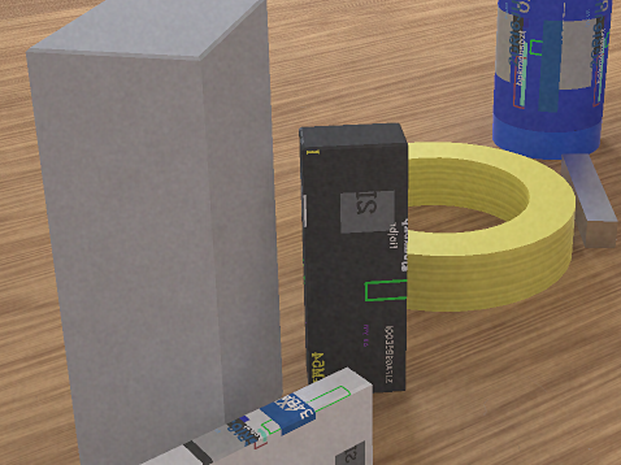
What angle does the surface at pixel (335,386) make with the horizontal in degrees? 0
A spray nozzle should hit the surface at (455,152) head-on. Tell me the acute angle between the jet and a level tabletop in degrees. 88
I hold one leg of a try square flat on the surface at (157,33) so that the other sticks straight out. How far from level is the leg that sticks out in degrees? 90
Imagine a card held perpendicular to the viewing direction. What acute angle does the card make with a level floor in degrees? 63
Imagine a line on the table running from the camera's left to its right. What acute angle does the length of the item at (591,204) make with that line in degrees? 86
